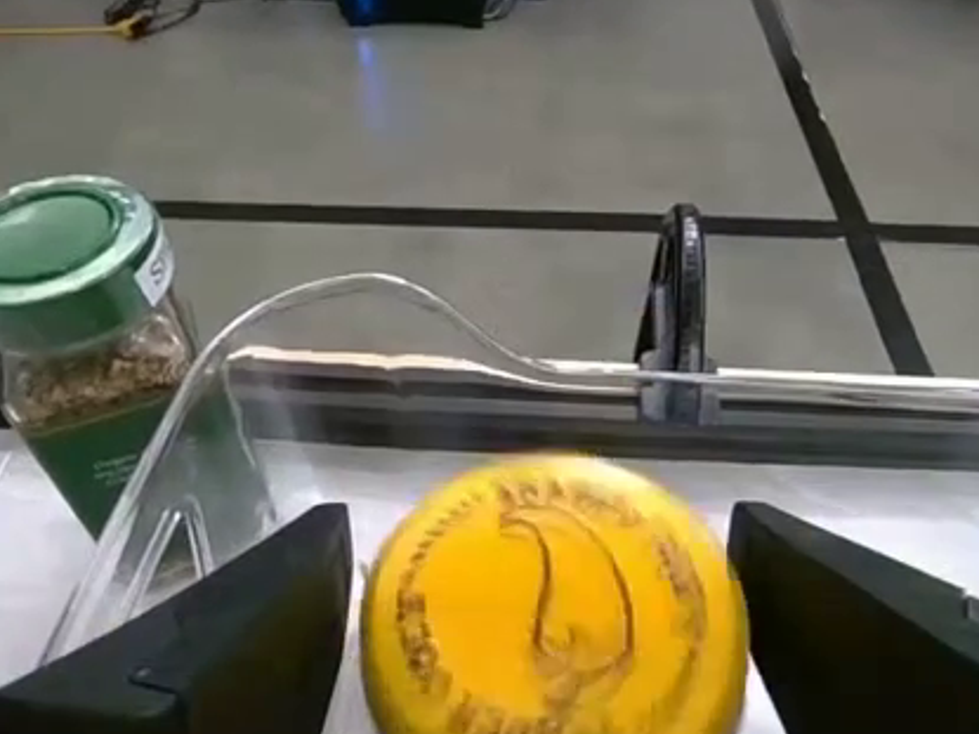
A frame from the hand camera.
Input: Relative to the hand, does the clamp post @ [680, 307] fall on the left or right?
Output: right
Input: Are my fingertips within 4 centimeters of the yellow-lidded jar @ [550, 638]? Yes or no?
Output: yes
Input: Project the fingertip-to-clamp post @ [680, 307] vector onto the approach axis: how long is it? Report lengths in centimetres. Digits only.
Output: 14.5
